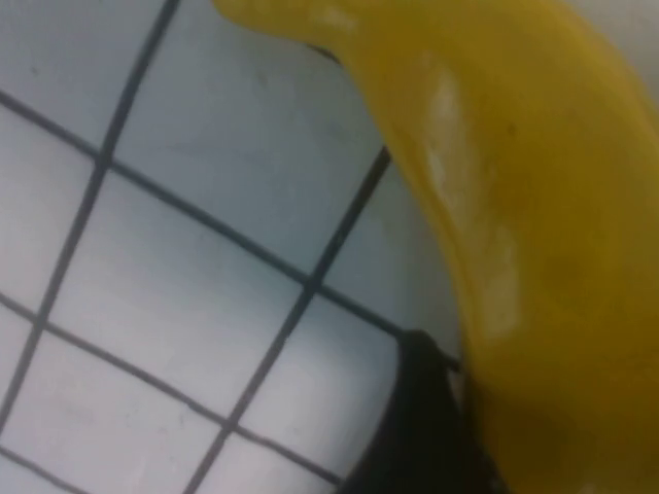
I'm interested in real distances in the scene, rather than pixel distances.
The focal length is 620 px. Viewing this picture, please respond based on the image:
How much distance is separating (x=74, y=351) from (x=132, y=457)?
3.2 cm

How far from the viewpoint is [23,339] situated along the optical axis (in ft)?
0.532

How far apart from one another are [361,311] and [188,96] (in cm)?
6.2

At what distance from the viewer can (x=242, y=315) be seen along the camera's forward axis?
149 mm

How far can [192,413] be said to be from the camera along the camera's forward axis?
0.525 ft

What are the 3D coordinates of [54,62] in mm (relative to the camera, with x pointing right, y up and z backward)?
(-61, 44, -140)

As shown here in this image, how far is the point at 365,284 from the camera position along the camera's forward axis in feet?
0.464

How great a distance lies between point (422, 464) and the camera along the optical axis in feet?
0.235

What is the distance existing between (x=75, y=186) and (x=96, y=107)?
20mm

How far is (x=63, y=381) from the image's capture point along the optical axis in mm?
164

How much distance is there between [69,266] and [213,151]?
0.048 meters

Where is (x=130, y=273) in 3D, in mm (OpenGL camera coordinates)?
(-48, -3, -151)

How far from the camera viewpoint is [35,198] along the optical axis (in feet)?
0.493

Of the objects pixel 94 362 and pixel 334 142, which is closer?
pixel 334 142

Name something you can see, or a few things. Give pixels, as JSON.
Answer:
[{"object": "banana", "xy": [514, 207]}]

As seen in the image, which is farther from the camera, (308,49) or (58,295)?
(58,295)

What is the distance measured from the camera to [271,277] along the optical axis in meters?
0.145

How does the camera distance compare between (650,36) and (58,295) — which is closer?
(650,36)
